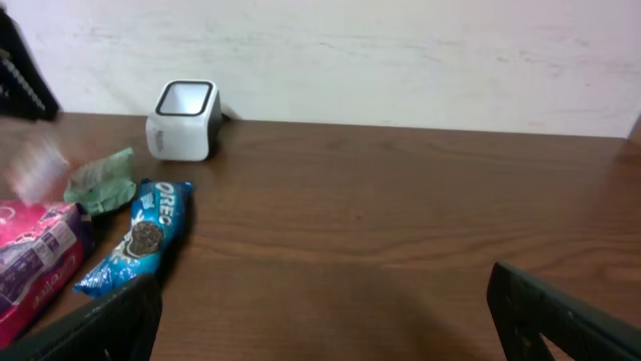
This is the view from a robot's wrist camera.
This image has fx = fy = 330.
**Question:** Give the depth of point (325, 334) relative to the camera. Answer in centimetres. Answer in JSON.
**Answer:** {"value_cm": 25.5}

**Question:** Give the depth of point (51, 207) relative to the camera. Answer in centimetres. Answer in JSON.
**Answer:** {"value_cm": 29.1}

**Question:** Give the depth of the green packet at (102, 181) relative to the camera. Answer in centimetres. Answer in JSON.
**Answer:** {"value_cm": 36.0}

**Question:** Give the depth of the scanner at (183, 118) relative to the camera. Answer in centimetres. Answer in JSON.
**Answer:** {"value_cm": 45.0}

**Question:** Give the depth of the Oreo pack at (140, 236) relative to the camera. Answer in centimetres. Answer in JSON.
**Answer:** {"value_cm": 28.9}

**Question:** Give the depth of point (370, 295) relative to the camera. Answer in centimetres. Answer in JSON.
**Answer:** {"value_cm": 28.8}

